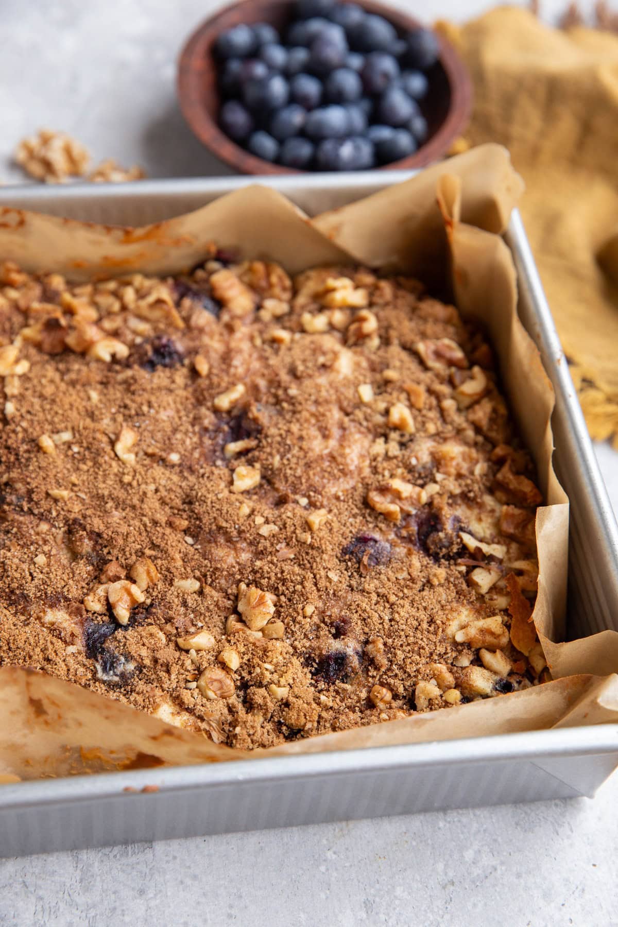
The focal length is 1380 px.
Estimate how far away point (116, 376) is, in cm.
46.4
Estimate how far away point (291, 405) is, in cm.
45.7
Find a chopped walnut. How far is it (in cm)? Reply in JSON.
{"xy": [52, 157], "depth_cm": 55.0}
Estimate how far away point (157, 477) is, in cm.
44.5
